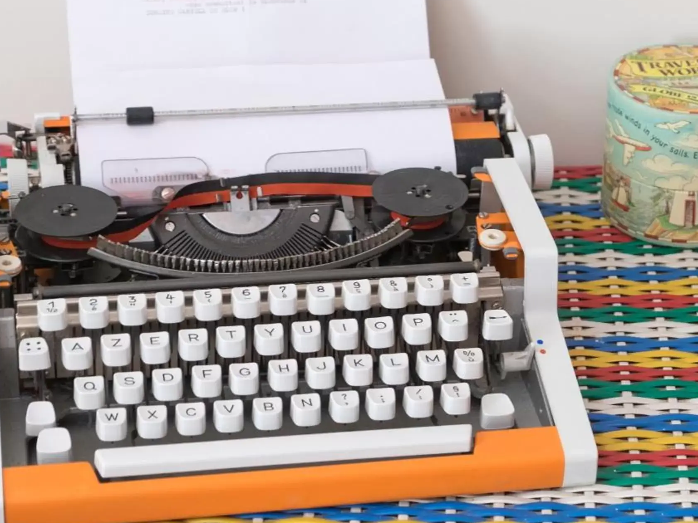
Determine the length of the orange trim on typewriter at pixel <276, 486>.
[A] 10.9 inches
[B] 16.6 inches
A

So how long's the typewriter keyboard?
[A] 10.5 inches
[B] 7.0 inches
A

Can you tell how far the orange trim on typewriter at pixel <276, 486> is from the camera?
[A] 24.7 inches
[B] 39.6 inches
B

